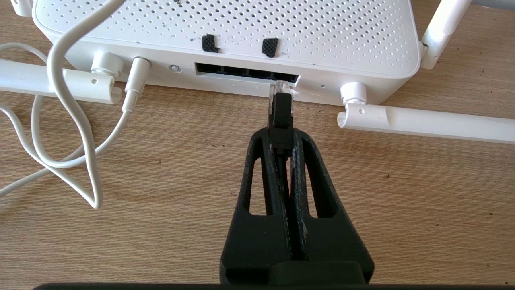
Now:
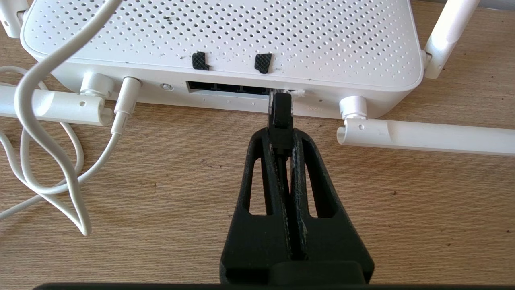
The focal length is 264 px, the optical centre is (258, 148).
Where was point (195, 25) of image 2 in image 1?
[205, 8]
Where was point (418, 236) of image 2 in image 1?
[409, 217]
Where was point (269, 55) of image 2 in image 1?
[276, 40]
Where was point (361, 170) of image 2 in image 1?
[357, 154]
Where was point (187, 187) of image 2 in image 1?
[192, 165]
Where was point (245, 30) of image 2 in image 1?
[253, 15]
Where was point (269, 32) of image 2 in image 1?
[276, 18]
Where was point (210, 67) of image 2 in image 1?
[219, 50]
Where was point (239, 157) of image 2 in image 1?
[242, 138]
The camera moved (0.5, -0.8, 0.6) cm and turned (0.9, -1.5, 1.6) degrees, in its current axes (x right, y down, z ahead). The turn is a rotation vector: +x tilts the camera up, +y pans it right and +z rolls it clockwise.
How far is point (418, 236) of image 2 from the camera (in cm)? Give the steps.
Same point in image 1: (409, 217)
Lens distortion: small
Corrected for the turn = (409, 217) rotated by (-0.9, 1.5, -1.6) degrees = (421, 218)
Disparity in y = 218 - 236 = -18 px
Pixels from centre = 218 - 148 = 70 px
Depth = (focal length * move down - pixels from centre * move ahead) / disparity = (264 * (-0.8) - 70 * 0.6) / (-18) = (-211.2 - 42) / (-18) = -253.2 / (-18) = 14.1 cm
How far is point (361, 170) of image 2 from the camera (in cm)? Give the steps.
Same point in image 1: (357, 154)
Lens distortion: small
Corrected for the turn = (357, 154) rotated by (-0.9, 1.5, -1.6) degrees = (365, 155)
Disparity in y = 155 - 170 = -15 px
Pixels from centre = 155 - 148 = 7 px
Depth = (focal length * move down - pixels from centre * move ahead) / disparity = (264 * (-0.8) - 7 * 0.6) / (-15) = (-211.2 - 4.2) / (-15) = -215.4 / (-15) = 14.4 cm
